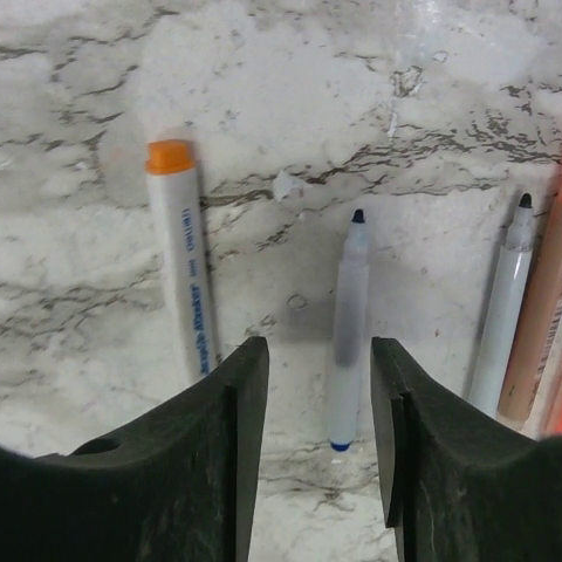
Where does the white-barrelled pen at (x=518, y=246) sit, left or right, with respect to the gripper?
right
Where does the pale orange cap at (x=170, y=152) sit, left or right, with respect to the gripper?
left
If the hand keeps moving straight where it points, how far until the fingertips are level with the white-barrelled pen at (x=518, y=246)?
approx. 21mm
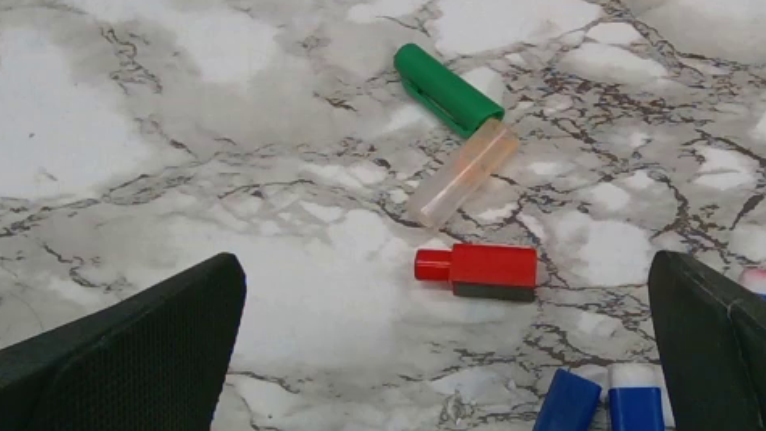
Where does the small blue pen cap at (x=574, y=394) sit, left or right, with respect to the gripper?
right
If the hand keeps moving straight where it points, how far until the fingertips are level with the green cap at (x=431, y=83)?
approx. 86mm
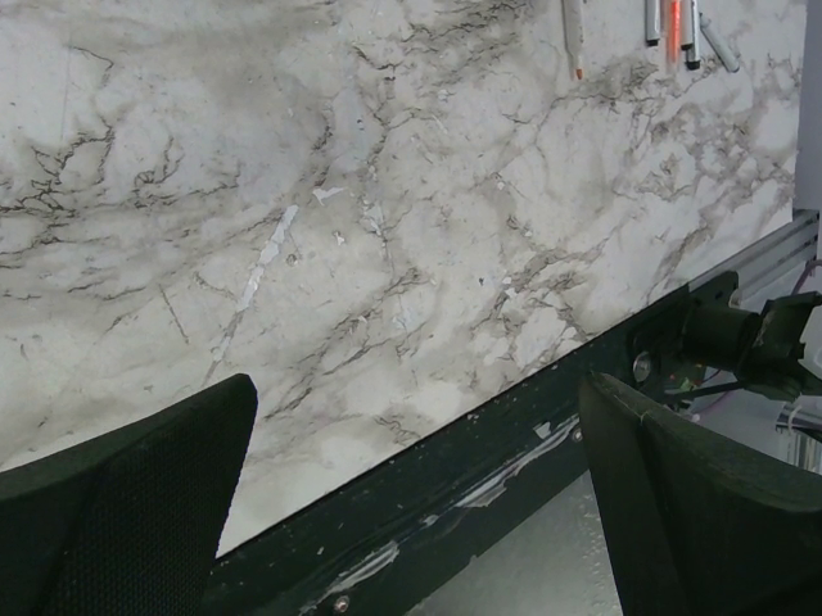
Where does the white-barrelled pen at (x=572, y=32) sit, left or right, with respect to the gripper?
right
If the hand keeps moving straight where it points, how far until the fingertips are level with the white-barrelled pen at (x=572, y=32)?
approx. 319mm
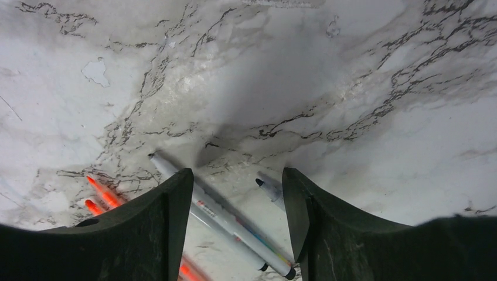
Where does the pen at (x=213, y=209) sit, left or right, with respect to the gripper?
left
